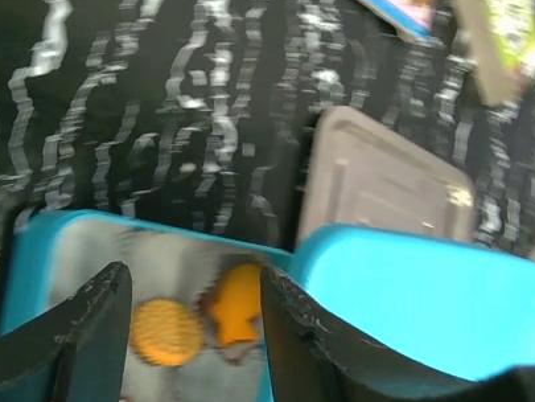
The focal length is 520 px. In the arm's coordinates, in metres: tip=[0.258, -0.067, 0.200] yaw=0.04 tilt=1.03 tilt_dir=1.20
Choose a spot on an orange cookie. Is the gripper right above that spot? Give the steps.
Orange cookie: at (167, 332)
Spot straight below the gripper: (42, 255)
Error right in the picture ≈ 0.086 m
Error up in the picture ≈ -0.051 m
Picture right, in the arm's axes = (cos(yaw), sin(yaw)) = (cos(0.04), sin(0.04)) = (0.999, 0.040)
Picture up, in the arm's axes = (-sin(yaw), cos(yaw)) = (-0.040, 0.999)
Move = error right × picture right + error up × picture up = 0.086 × (0.999, 0.040) + (-0.051) × (-0.040, 0.999) = (0.088, -0.048) m
New position = tip + move = (0.258, -0.067) + (0.088, -0.048) = (0.346, -0.115) m
Length of the move = √(0.088² + (-0.048)²) = 0.100 m
Lined up (within 0.02 m)? 0.100 ≥ 0.02, so no
